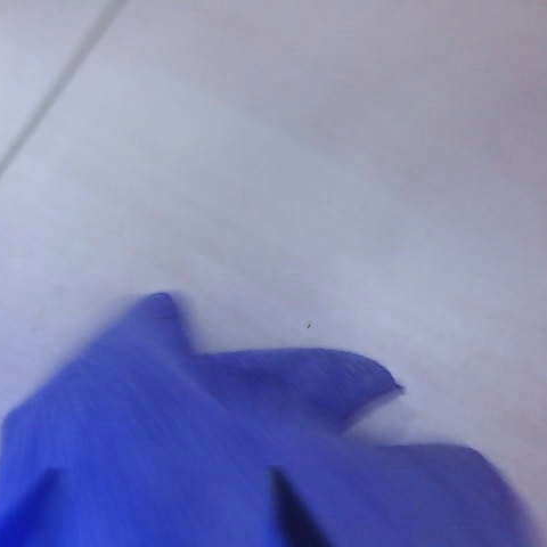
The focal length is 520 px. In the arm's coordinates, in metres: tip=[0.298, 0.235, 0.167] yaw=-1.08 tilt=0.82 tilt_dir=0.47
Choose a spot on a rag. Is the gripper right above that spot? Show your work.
Rag: at (220, 457)
Spot straight below the gripper: (188, 441)
Offset right in the picture ≈ 0.012 m
Offset up in the picture ≈ -0.007 m
Picture right, in the arm's axes = (cos(yaw), sin(yaw)) = (cos(-1.08), sin(-1.08)) = (0.471, -0.882)
Picture up, in the arm's axes = (-sin(yaw), cos(yaw)) = (0.882, 0.471)
Move = offset right × picture right + offset up × picture up = 0.012 × (0.471, -0.882) + (-0.007) × (0.882, 0.471) = (-0.001, -0.014) m
Target = tip + move = (0.298, 0.235) + (-0.001, -0.014) = (0.297, 0.221) m
Distance to move = √((-0.001)² + (-0.014)²) = 0.014 m
Lined up (within 0.02 m)? 0.014 < 0.02, so yes
